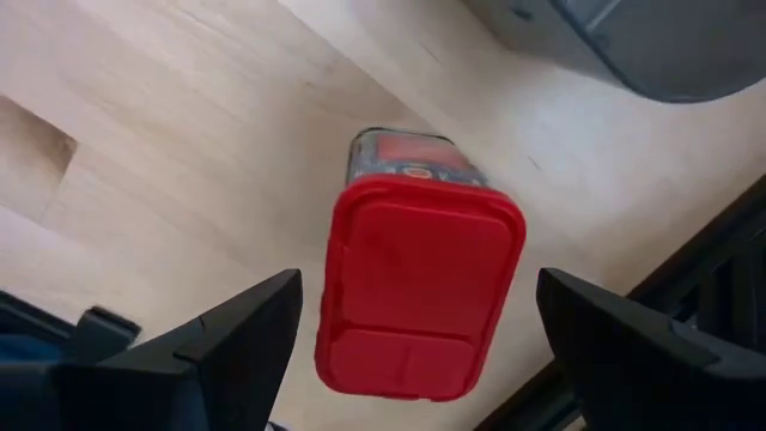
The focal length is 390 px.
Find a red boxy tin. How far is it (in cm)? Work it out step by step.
Pixel: (424, 247)
Endpoints: (327, 253), (508, 284)
Size in pixels = sqrt((508 - 327)^2 + (284 - 253)^2) = 184 px
Actual size: about 4.6 cm
Distance = focal length * actual size / size in pixels = 390 * 4.6 / 184 = 9.7 cm
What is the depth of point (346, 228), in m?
0.091
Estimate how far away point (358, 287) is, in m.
0.097
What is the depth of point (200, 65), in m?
0.150
